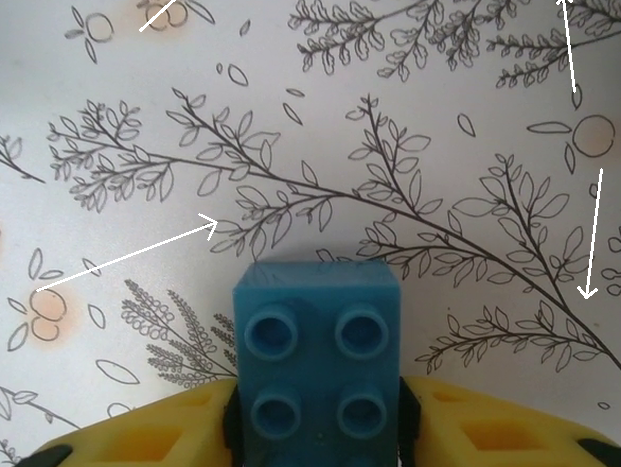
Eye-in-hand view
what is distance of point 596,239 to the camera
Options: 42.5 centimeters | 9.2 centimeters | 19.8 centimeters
9.2 centimeters
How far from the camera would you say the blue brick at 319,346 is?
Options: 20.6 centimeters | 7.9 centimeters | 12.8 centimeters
7.9 centimeters
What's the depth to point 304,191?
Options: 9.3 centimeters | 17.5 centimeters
9.3 centimeters
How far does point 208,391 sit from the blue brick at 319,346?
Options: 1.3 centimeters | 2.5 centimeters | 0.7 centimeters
2.5 centimeters
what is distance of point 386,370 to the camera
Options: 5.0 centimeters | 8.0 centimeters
8.0 centimeters
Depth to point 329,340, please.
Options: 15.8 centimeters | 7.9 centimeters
7.9 centimeters
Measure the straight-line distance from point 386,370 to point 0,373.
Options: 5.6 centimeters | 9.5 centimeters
9.5 centimeters
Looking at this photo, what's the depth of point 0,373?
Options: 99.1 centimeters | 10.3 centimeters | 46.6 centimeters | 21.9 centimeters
10.3 centimeters
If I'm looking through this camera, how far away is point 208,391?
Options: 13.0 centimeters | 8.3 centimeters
8.3 centimeters
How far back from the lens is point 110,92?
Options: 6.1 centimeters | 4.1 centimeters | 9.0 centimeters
9.0 centimeters
